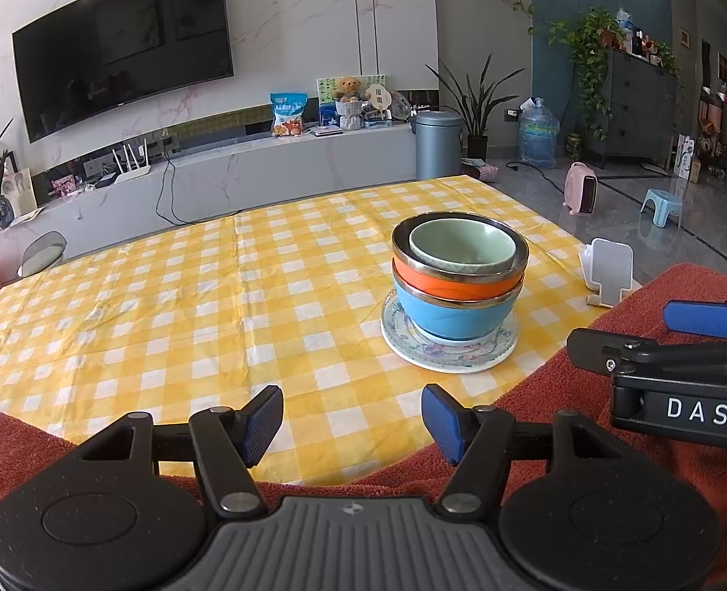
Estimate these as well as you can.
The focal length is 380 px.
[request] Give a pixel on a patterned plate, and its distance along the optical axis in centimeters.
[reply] 449,352, 35.1 cm
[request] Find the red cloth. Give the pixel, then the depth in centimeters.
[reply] 552,385, 19.8 cm
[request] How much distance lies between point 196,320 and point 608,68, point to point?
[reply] Around 296.5 cm.
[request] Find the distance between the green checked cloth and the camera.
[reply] I don't see the green checked cloth anywhere in the frame.
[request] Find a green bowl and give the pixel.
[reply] 462,246
